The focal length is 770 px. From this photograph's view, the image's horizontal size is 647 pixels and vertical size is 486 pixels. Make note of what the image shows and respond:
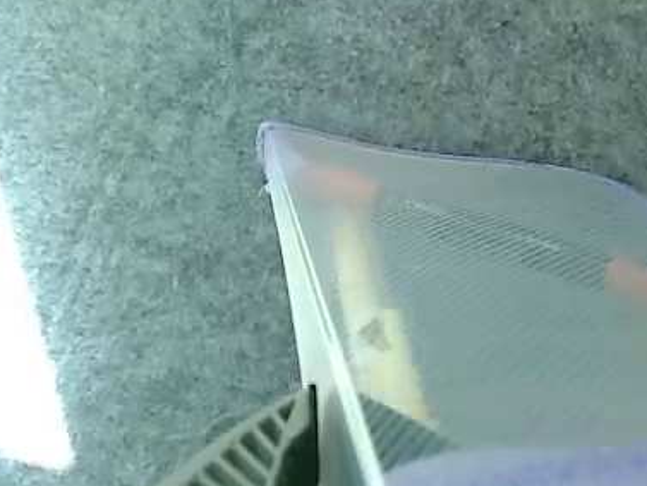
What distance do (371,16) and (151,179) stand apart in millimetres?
105

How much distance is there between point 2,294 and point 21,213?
0.03 metres

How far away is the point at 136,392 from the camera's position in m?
0.26

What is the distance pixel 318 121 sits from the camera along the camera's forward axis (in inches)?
11.50

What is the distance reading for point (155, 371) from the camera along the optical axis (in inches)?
10.50

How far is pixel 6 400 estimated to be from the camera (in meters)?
0.26

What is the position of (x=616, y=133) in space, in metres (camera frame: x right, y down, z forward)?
(0.118, -0.044, 0.307)

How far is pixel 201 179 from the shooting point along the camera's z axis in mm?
282

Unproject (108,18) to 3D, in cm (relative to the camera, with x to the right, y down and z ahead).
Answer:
(-7.6, -8.0, 28.9)

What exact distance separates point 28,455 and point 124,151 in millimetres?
106

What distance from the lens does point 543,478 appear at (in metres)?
0.10

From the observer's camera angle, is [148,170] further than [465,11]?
No

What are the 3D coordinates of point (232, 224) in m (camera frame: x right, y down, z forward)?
(-0.032, -0.007, 0.280)

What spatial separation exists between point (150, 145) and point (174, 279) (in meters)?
0.05

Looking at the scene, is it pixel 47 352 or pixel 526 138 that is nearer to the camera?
pixel 47 352

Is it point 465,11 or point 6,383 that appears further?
point 465,11

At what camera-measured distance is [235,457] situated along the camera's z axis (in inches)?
4.43

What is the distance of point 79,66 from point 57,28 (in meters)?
0.01

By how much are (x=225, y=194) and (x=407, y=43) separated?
0.304ft

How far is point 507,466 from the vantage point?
0.330ft

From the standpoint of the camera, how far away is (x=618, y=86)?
31.1 centimetres
